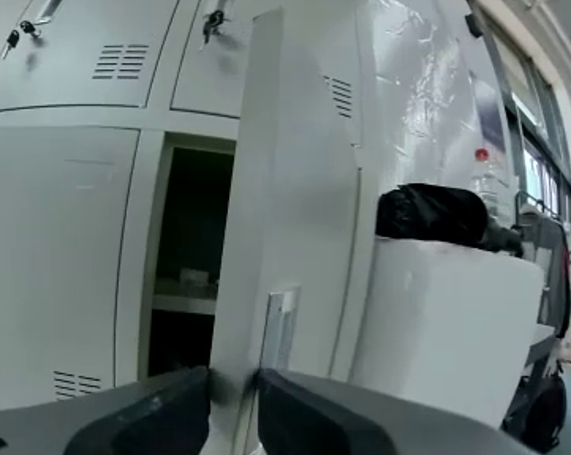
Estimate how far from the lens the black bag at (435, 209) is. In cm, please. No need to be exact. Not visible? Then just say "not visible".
36 cm
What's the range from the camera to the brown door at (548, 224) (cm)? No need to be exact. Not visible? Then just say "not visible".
not visible
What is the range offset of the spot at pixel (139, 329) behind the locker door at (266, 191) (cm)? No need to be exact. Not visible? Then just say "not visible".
13 cm
